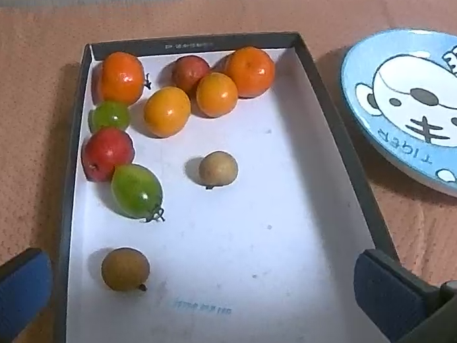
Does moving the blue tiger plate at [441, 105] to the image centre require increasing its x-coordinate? no
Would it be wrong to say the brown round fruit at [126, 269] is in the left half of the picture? no
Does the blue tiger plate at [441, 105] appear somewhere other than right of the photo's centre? no
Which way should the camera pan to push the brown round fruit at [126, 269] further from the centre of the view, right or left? right
